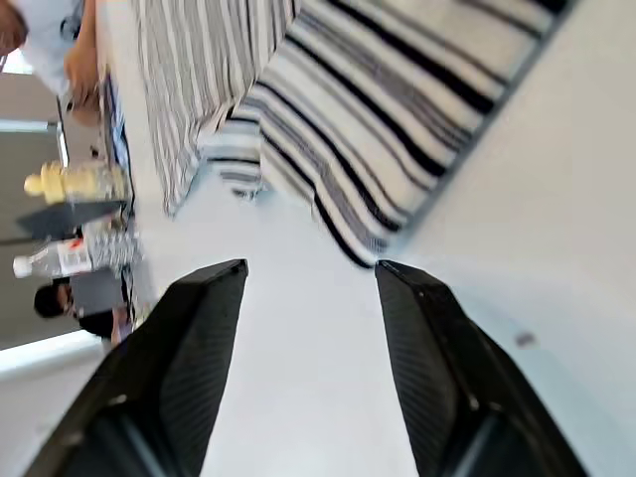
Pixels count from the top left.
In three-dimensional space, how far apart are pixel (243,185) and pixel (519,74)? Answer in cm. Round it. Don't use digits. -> fifteen centimetres
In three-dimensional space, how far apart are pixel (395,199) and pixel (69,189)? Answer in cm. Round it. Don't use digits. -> eighty-four centimetres
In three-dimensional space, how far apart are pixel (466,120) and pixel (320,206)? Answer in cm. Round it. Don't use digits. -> six centimetres
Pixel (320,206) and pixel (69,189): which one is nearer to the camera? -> pixel (320,206)
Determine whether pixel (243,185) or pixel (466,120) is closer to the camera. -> pixel (466,120)
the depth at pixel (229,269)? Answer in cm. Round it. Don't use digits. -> nine centimetres
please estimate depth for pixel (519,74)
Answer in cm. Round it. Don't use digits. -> eight centimetres
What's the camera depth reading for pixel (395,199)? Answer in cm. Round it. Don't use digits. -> eleven centimetres
